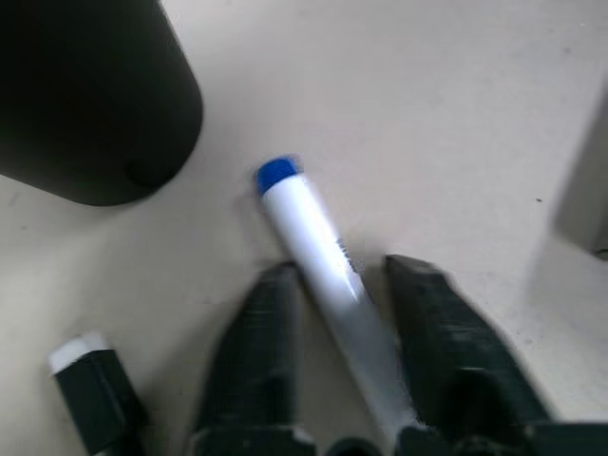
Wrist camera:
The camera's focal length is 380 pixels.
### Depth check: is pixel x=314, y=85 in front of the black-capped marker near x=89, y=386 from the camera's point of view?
No

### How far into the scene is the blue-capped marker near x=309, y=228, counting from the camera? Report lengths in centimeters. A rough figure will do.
Around 10 centimeters.

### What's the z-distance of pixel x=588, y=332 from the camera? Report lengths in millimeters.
About 101 millimeters from the camera.

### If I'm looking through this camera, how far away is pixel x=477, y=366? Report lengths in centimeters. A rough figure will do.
About 6 centimeters.

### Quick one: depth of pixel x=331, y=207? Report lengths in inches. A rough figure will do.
5 inches, roughly.

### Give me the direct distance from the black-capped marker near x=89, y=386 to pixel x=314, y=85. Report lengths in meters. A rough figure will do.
I get 0.12 meters.

